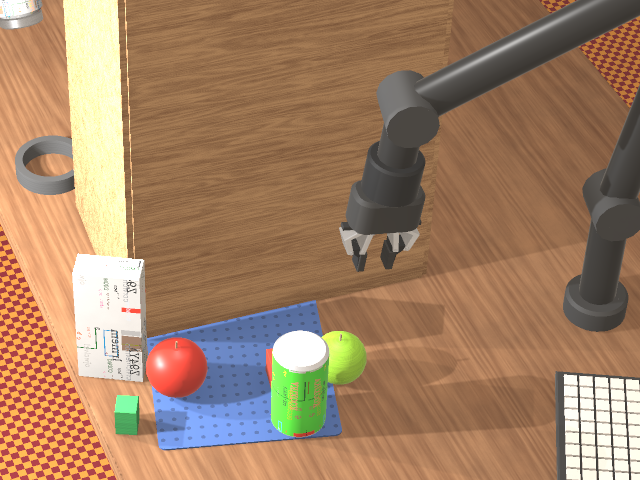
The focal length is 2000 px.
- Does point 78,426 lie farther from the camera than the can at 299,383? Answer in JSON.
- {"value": true}
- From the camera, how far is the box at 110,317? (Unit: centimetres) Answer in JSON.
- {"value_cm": 238}
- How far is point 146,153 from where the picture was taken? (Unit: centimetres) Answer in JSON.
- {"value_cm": 230}
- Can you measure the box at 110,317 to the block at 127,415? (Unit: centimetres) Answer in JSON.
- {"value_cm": 12}
